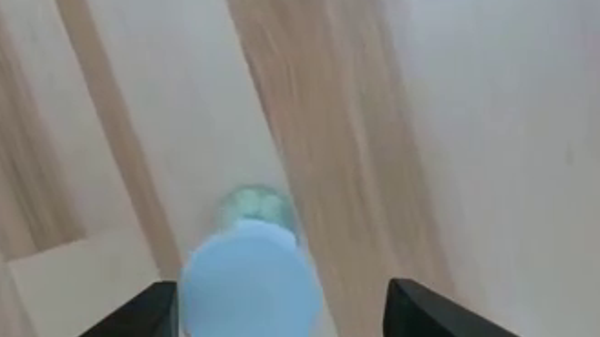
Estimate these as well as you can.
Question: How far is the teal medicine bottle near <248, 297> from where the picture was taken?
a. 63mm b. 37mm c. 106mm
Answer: c.

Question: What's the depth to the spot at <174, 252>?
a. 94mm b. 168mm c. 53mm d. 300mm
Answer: b.

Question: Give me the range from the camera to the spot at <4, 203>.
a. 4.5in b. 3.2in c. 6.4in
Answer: c.

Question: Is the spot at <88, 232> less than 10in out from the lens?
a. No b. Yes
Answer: b.

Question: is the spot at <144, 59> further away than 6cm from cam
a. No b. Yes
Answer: b.

